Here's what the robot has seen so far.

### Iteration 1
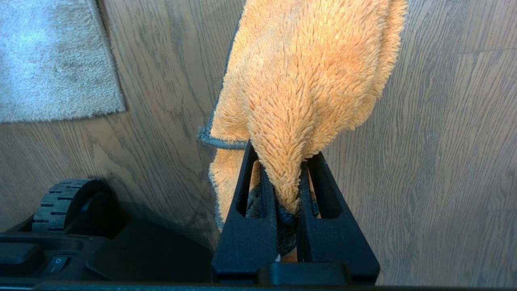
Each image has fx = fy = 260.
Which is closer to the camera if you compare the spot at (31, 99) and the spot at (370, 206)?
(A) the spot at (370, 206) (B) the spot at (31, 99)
B
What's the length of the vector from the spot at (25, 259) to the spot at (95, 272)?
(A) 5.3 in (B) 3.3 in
B
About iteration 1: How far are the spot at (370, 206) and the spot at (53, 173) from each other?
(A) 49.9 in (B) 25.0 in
B

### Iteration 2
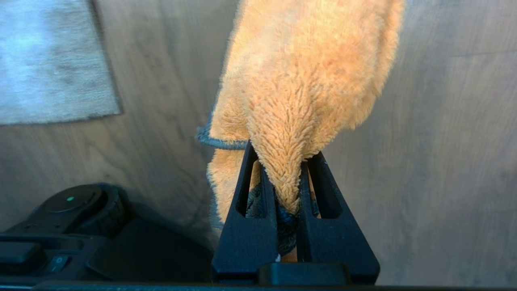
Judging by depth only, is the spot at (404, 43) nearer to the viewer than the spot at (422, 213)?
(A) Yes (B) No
A

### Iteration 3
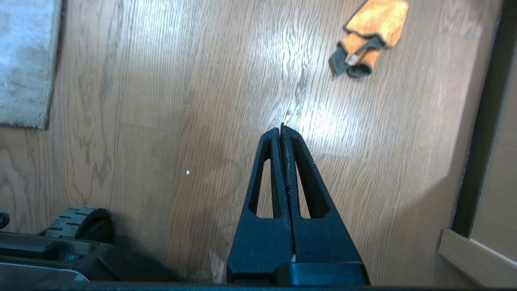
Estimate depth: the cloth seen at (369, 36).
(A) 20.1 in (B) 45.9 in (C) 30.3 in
A

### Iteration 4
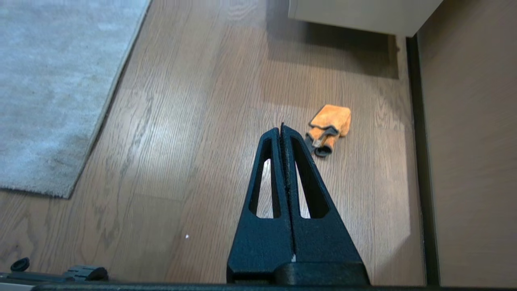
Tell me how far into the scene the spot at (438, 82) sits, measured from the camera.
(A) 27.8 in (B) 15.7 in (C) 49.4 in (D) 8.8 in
A

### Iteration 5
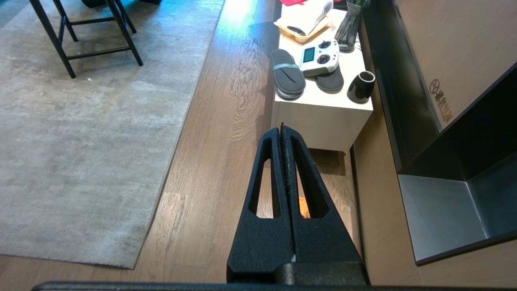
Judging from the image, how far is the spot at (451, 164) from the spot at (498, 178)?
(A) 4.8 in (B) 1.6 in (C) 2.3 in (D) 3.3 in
A
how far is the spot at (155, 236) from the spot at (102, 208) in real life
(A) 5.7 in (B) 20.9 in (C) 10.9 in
C
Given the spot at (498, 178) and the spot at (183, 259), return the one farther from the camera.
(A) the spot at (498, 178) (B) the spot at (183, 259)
B
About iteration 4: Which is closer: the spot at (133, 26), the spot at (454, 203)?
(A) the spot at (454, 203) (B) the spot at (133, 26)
A
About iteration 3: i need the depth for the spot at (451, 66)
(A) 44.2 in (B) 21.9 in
B
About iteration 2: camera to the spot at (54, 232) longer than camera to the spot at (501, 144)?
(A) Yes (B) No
B
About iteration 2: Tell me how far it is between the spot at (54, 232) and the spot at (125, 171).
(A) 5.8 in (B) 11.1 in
A
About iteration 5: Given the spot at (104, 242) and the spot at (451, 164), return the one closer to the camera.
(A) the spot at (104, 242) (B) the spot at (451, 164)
B
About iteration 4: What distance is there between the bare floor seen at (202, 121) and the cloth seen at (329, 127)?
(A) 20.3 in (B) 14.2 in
B
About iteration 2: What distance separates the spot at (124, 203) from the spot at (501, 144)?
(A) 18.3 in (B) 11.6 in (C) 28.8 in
C
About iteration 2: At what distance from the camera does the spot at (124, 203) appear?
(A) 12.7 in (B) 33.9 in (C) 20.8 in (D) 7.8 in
C
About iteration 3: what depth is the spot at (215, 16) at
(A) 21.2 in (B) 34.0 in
A
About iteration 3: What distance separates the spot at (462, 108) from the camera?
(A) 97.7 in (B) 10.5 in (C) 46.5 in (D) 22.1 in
D
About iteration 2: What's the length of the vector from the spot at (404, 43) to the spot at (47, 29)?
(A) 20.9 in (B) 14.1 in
A
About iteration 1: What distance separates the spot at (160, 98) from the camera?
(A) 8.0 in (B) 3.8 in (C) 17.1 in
C
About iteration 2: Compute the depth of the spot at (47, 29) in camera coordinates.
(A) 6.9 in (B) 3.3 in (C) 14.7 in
C
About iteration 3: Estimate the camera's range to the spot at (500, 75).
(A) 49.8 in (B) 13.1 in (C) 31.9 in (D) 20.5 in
D
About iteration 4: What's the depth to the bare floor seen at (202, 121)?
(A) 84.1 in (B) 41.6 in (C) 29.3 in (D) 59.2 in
C
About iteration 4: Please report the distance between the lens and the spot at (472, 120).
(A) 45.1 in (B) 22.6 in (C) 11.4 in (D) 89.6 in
B
